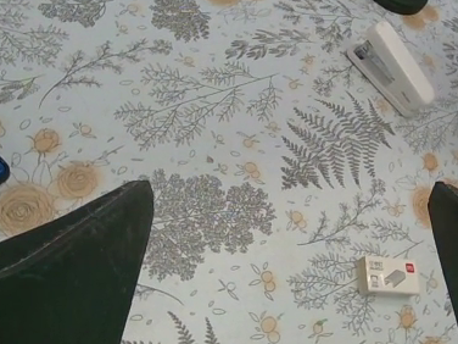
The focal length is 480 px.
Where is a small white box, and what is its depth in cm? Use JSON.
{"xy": [380, 273], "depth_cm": 41.5}
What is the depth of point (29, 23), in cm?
39.7
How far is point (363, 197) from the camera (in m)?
0.464
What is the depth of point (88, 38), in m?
0.414
